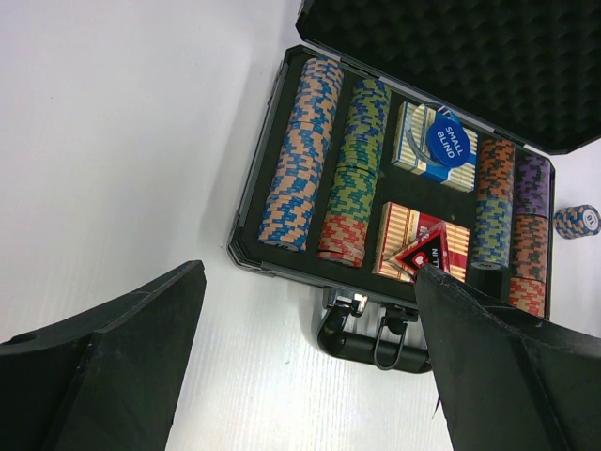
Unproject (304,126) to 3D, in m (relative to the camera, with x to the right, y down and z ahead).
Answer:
(-0.001, -0.083, 0.305)

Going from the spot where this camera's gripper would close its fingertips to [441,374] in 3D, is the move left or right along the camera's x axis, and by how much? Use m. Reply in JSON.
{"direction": "right", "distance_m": 0.043}

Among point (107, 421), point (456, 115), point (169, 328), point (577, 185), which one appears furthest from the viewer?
point (577, 185)

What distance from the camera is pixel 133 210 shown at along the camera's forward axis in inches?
12.21

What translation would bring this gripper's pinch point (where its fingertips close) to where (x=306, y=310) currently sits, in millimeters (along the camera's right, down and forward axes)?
(0, 60, 194)

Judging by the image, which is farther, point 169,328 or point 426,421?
point 426,421

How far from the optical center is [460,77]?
0.36 m

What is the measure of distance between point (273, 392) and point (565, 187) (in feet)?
1.53

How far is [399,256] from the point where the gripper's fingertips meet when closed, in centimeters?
18.0

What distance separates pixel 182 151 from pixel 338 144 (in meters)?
0.14

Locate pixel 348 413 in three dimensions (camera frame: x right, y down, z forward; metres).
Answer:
(0.040, 0.174, 0.337)

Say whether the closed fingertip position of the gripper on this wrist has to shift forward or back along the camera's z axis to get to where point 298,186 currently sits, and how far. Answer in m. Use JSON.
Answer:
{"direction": "forward", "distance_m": 0.142}

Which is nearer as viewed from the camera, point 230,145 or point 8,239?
point 8,239

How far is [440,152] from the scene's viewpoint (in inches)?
13.32

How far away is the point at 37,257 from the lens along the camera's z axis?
280 mm

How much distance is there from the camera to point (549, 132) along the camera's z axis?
403 mm

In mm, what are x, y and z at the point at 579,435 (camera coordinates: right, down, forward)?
(46, 35, 62)

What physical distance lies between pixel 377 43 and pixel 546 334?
0.33m

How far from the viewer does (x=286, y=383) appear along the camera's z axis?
12.76 inches

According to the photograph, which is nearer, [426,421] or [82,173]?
[82,173]

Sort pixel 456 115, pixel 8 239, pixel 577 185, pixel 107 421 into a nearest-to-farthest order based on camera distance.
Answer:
pixel 107 421, pixel 8 239, pixel 456 115, pixel 577 185

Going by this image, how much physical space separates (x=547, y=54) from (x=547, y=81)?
0.03 metres

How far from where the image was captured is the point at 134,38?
1.112ft

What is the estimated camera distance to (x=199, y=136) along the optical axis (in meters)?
0.34

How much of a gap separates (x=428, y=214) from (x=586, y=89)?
0.639 ft

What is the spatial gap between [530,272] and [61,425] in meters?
0.40

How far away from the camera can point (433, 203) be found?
352mm
